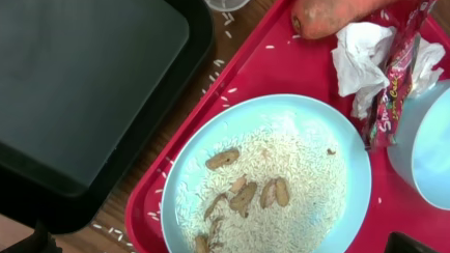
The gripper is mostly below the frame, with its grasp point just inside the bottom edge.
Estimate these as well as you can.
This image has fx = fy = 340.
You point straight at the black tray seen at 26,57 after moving 13.3 centimeters to the left and 1.7 centimeters up.
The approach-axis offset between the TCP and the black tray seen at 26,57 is 15.5 centimeters.
